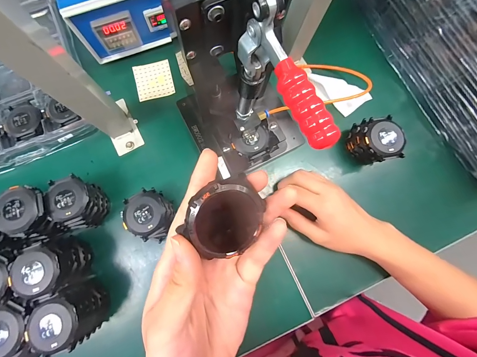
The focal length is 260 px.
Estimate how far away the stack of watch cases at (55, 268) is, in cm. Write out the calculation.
Opposite edges: (8, 283), (91, 252)
Real span: about 10.1 cm
Apparent span = sqrt((91 - 8)^2 + (283 - 252)^2) = 89 px
Depth = focal length * real span / apparent span = 260 * 10.1 / 89 = 29.5 cm
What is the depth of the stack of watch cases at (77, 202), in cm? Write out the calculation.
Opposite edges: (45, 202), (109, 202)
Real span: about 7.9 cm
Apparent span = 109 - 45 = 64 px
Depth = focal length * real span / apparent span = 260 * 7.9 / 64 = 32.1 cm
